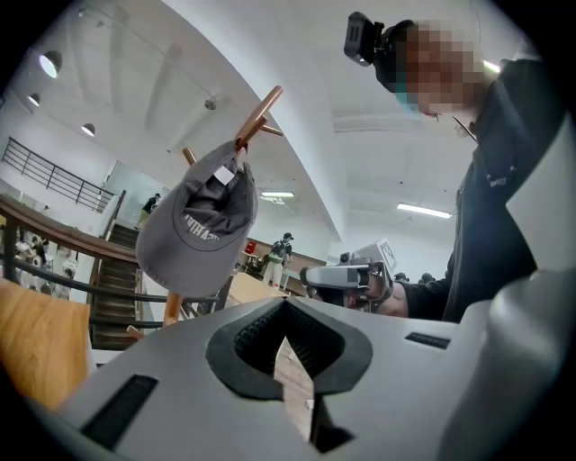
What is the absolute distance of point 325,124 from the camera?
1678mm

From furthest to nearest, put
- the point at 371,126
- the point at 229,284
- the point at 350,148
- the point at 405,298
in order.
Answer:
the point at 350,148
the point at 371,126
the point at 229,284
the point at 405,298

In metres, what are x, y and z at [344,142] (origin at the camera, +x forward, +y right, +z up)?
(2.044, 0.984, 1.543)

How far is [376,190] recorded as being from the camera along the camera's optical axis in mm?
2855

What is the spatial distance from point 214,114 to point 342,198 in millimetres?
3483

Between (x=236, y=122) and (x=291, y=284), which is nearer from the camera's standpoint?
(x=236, y=122)

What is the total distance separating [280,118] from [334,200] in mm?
1878

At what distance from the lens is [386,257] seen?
199 millimetres

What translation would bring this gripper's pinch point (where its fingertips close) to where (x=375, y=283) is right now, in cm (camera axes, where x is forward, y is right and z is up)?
(7.5, 13.0, -3.0)

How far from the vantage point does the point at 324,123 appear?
1650 millimetres

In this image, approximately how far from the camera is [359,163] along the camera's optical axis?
2364 millimetres

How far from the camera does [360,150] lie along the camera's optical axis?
207.8 centimetres

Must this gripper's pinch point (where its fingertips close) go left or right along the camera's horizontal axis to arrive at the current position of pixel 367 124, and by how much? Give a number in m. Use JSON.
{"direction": "right", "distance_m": 1.191}

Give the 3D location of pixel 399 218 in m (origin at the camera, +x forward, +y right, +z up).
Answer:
(3.240, 3.165, 0.345)

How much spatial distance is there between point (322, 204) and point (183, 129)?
422.6cm

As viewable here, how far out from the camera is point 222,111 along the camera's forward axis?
2.106 m

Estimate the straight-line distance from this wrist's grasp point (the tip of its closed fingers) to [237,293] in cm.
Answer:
122.6

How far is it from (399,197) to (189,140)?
601.0cm

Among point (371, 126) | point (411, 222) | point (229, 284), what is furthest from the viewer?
point (411, 222)

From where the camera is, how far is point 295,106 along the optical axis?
1.095 m

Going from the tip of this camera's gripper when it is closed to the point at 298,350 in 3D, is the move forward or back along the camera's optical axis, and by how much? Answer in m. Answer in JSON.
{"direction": "back", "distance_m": 0.026}

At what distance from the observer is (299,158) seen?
120.9 cm

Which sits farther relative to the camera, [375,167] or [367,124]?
[375,167]

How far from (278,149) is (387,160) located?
2.162m

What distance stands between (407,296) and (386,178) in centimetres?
313.8

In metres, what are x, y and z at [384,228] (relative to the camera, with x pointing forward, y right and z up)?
(3.389, 2.744, 0.062)

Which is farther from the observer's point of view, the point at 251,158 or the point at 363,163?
the point at 251,158
